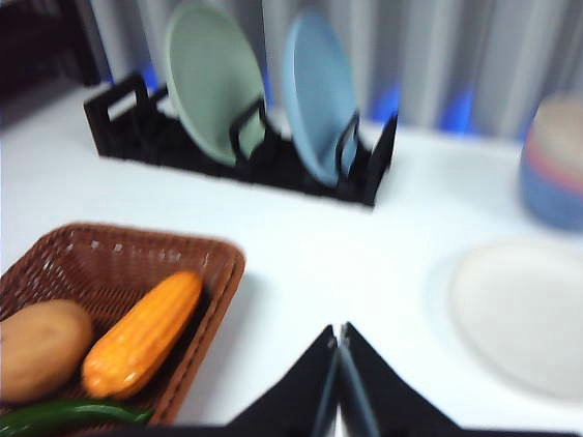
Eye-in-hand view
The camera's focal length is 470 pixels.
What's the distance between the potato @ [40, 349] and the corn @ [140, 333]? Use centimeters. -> around 6.7 cm
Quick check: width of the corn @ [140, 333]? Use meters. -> around 0.046 m
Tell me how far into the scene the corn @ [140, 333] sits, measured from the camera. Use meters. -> around 0.360 m
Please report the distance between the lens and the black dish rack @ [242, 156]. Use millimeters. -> around 628 mm
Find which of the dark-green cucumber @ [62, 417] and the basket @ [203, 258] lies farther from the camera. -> the basket
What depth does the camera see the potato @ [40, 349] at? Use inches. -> around 13.3 in
